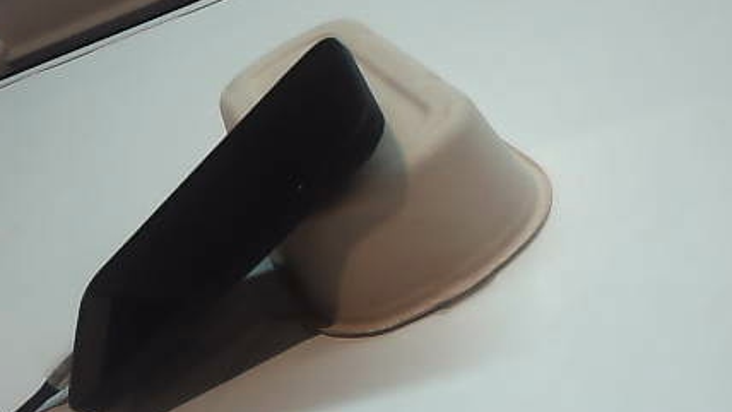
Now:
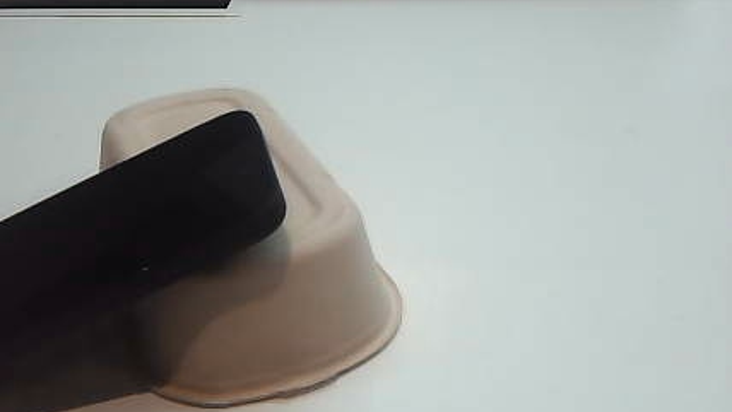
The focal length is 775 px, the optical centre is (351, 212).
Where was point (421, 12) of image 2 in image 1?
out of view
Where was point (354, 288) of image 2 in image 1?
[487, 180]
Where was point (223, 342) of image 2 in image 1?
[368, 270]
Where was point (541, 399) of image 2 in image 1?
[725, 239]
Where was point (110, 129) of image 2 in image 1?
[225, 100]
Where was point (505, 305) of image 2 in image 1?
[666, 151]
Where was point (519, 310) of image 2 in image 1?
[682, 152]
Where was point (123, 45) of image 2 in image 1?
[238, 21]
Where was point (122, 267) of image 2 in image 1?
[249, 224]
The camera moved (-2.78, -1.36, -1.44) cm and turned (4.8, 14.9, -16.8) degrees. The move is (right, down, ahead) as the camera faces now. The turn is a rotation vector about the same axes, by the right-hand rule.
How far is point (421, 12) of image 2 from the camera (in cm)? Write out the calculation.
Same point in image 1: out of view, so can't triangulate
Estimated depth ~ 65.0 cm
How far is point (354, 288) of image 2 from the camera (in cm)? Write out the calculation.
Same point in image 1: (487, 180)
Lens distortion: small
Without the rotation = (487, 180) rotated by (-4.8, -14.9, 16.8) degrees = (281, 255)
Shift in x = 281 - 354 = -73 px
Pixels from centre = 281 - 351 = -70 px
Depth = (focal length * move right - pixels from centre * move ahead) / shift = (775 * (-2.78) - (-70) * (-1.44)) / (-73) = (-2154.5 - 100.8) / (-73) = -2255.3 / (-73) = 30.9 cm
